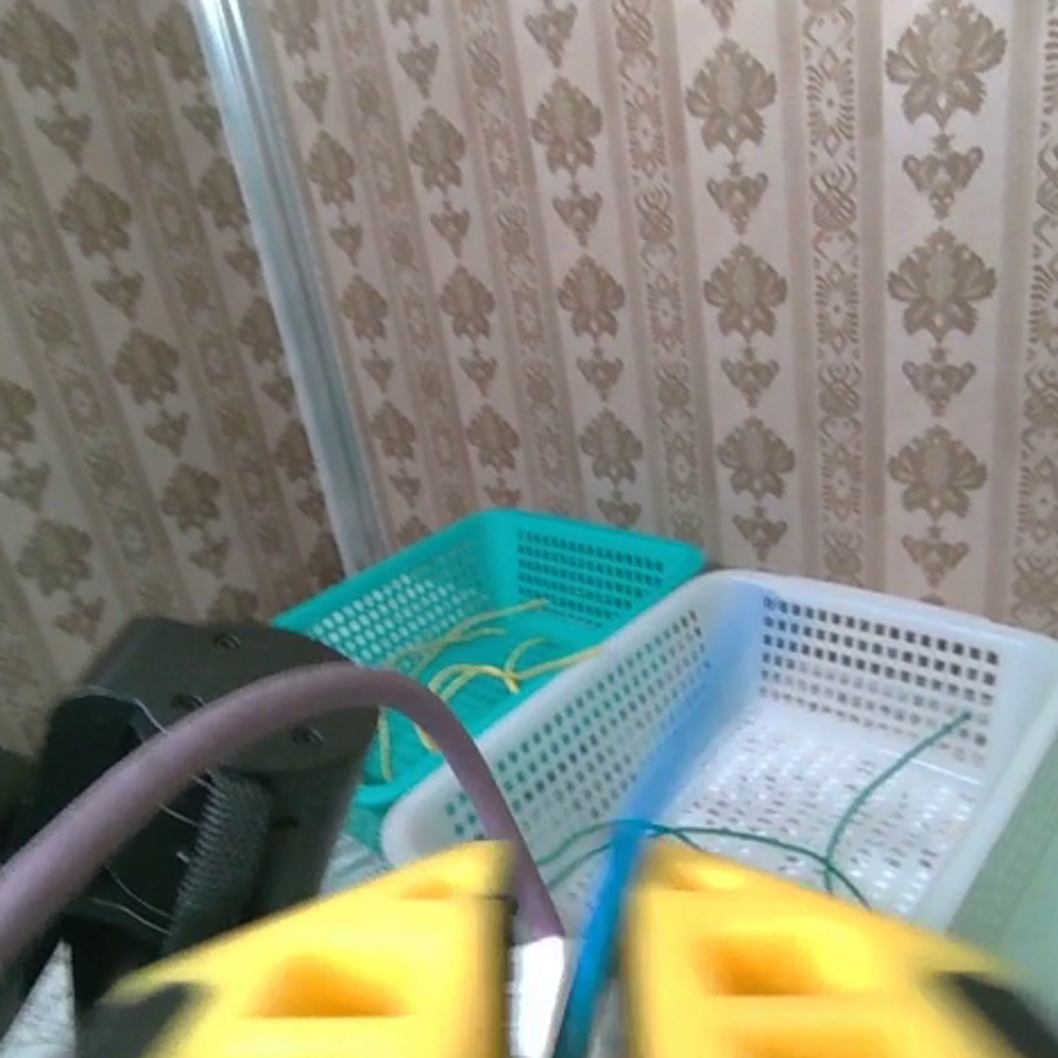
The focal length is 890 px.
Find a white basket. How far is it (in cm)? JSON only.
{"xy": [814, 678], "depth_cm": 63.2}
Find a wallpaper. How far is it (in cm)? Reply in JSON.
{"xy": [64, 451], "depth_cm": 78.3}
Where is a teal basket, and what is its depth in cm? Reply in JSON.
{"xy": [594, 576], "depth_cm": 78.7}
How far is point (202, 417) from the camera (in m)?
0.887
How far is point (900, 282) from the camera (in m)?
0.599
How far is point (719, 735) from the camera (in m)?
0.649
